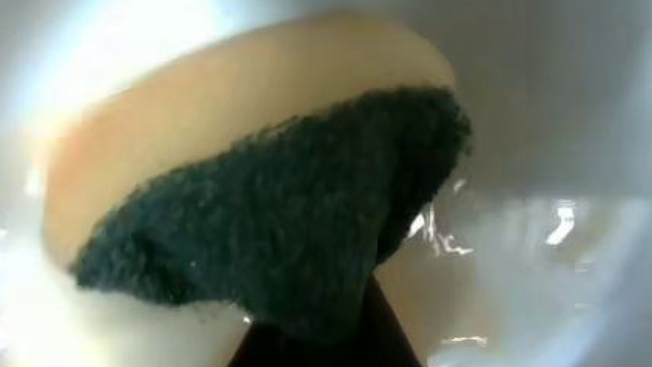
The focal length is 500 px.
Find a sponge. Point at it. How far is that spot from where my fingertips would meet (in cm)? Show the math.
Where the fingertips would meet: at (324, 296), depth ≈ 9.5 cm
Sponge: at (244, 179), depth ≈ 7.9 cm
Forward = object depth − fingertip depth = 7.9 − 9.5 = -1.6 cm
Right of the fingertips ≈ -1.2 cm
Down from the fingertips ≈ -2.4 cm
Distance = √(forward² + right² + down²) = √((-1.6)² + (-1.2)² + (-2.4)²) = 3.1 cm
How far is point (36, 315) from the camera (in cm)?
8.8
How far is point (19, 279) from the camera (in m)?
0.085
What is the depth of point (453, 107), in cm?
10.0
